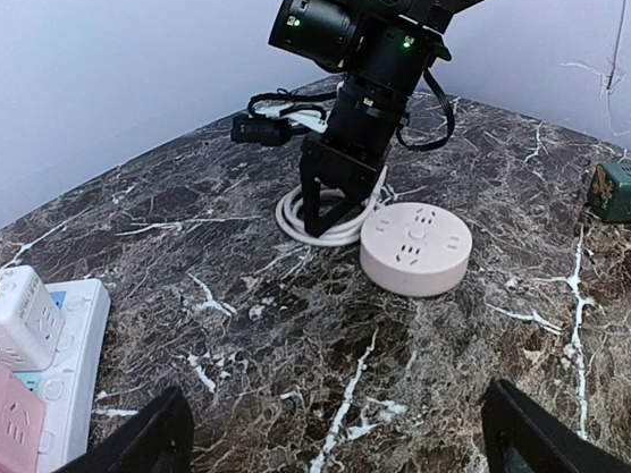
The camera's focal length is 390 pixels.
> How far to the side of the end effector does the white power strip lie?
Looks like 187 mm to the left.
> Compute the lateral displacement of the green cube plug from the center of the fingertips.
Estimate: 320 mm to the right.
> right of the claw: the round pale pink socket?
yes
